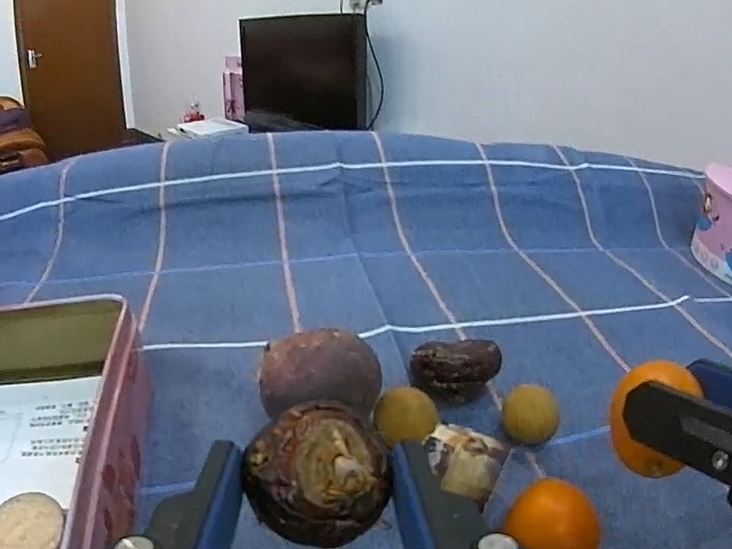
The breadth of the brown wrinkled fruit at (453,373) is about 2.7 cm.
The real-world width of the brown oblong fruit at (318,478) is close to 3.5 cm.
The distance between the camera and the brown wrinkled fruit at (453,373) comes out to 21.1 cm.
